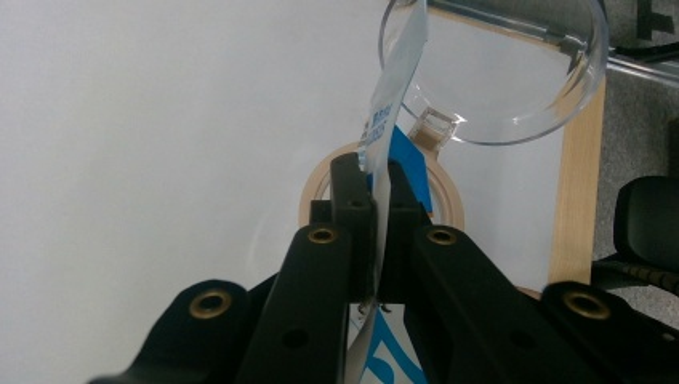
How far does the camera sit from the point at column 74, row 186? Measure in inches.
9.9 in.
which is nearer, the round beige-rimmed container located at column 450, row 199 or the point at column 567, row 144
Looks like the round beige-rimmed container located at column 450, row 199.
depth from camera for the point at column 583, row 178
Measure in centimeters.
Roughly 29.0 cm from the viewpoint.
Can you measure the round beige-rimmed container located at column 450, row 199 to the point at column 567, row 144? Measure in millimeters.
Somewhere around 196 mm.
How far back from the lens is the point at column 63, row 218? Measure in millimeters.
245 mm.
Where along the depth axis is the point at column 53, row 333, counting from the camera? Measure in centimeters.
22.3 cm.
